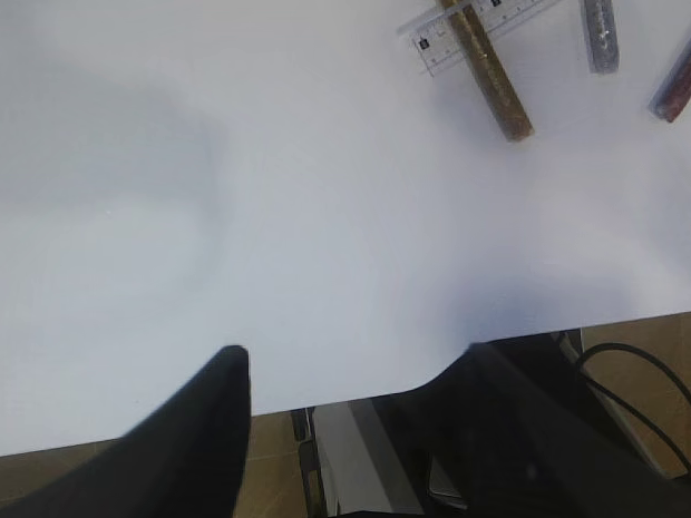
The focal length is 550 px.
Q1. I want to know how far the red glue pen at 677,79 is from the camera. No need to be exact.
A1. The camera is 35 centimeters from the red glue pen at 677,79.

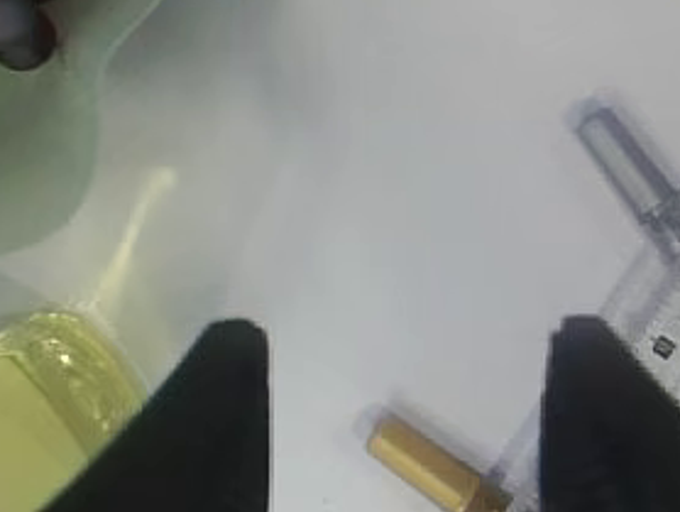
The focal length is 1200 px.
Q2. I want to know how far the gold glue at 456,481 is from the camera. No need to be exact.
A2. The camera is 35 centimeters from the gold glue at 456,481.

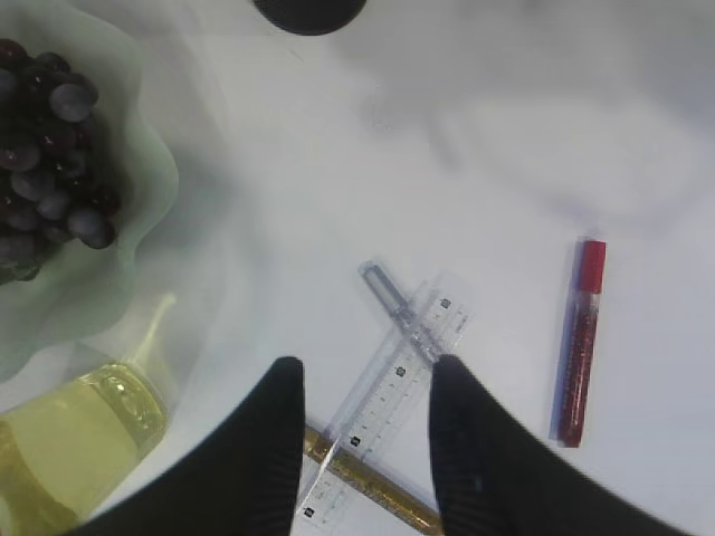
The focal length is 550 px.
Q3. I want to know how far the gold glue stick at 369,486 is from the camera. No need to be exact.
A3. The camera is 34 centimeters from the gold glue stick at 369,486.

